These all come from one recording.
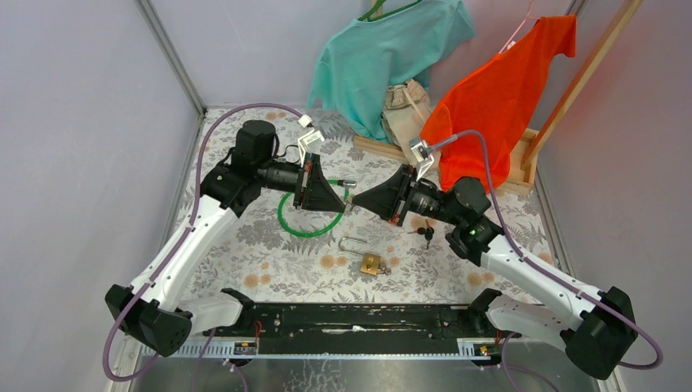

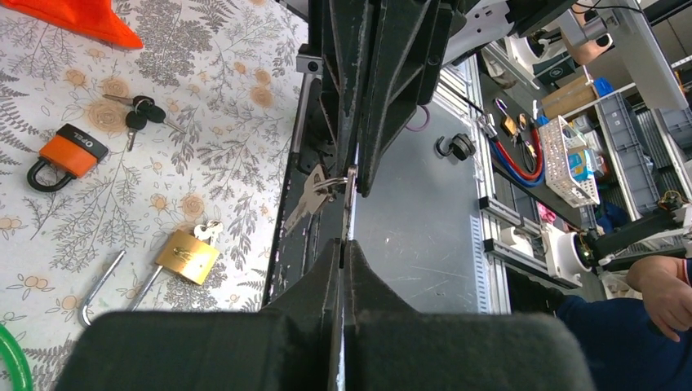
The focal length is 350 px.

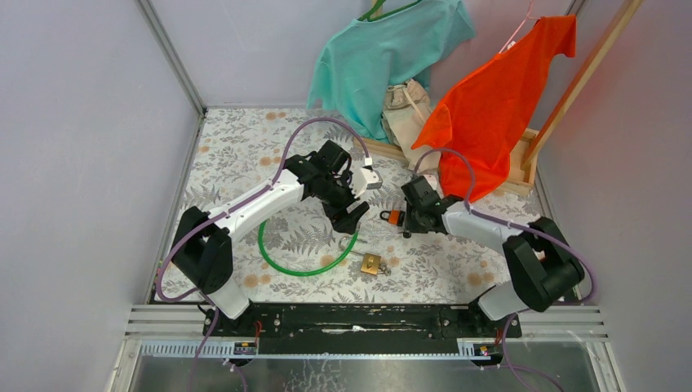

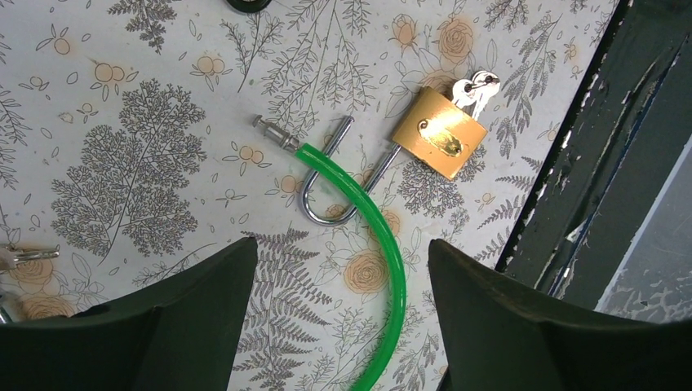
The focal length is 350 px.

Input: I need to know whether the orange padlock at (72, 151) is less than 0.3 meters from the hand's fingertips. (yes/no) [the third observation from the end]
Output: no
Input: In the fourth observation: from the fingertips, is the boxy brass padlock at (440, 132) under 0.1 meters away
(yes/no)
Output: no
